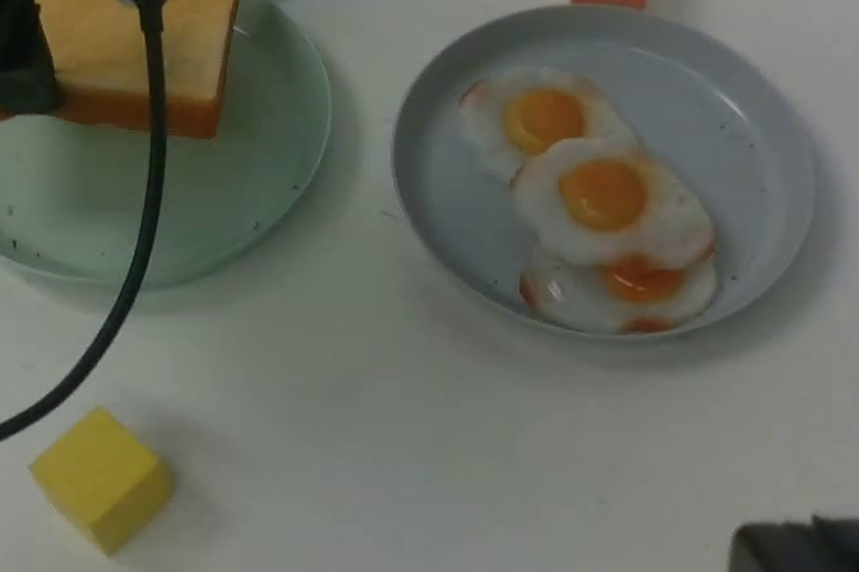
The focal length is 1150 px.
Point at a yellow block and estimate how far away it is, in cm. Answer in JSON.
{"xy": [102, 478], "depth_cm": 42.6}
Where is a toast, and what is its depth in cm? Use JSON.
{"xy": [92, 27], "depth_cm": 50.0}
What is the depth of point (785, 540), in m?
0.10
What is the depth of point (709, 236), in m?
0.50
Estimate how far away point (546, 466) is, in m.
0.47
